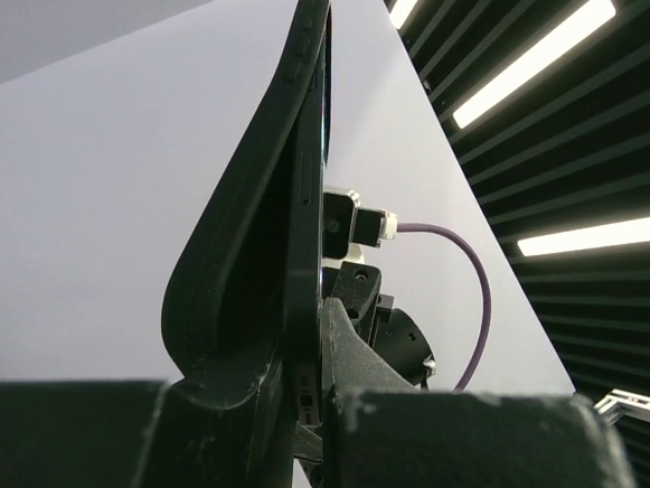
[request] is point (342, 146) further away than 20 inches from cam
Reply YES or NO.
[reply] YES
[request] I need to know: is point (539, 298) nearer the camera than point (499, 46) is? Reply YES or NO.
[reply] NO
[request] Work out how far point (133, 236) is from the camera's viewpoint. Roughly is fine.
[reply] about 29 inches
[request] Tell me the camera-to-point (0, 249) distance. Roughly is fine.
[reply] about 27 inches
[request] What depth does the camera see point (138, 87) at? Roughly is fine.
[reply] about 30 inches
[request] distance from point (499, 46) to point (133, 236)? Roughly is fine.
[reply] about 94 inches
